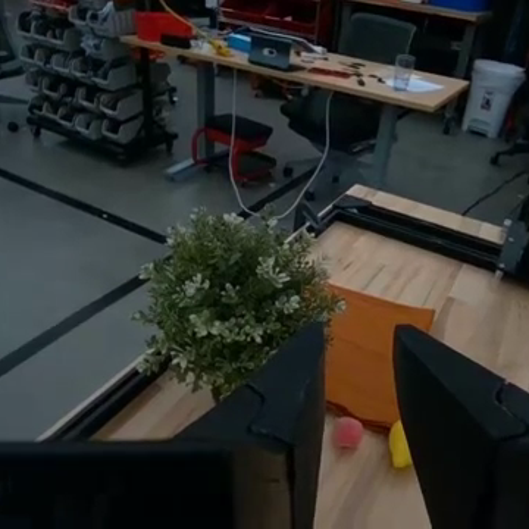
Prompt: Gripper needs to go left or right to reach the plant?
Response: left

Prompt: How far in front of the end effector tip, along its axis, is the small pink ball? Measure in cm.
Response: 31.0 cm

Prompt: Homework: given the wrist camera view, must the robot's hand move up or down to point directly at the small pink ball?
Response: down

